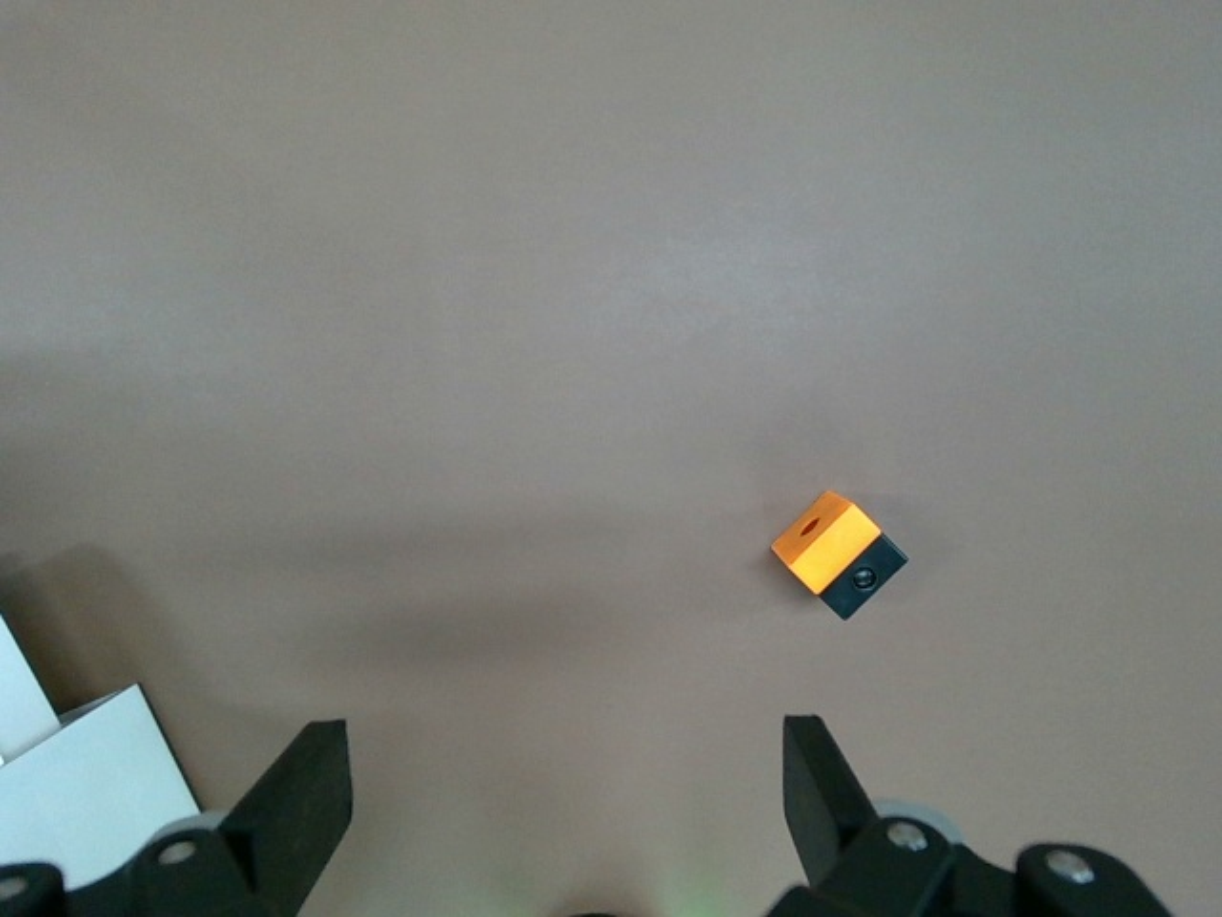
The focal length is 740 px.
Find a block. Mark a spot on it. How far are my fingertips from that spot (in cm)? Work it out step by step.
Where the fingertips would meet: pixel (566, 730), depth: about 16.4 cm
Block: pixel (833, 549), depth: about 57.5 cm
Forward = object depth - fingertip depth = 57.5 - 16.4 = 41.1 cm
Right of the fingertips: about 18.1 cm
Down from the fingertips: about 0.8 cm
Distance = sqrt(forward^2 + right^2 + down^2) = sqrt(41.1^2 + 18.1^2 + 0.8^2) = 44.9 cm
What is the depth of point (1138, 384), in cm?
63.1
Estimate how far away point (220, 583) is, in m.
0.66
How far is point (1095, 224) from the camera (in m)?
0.62
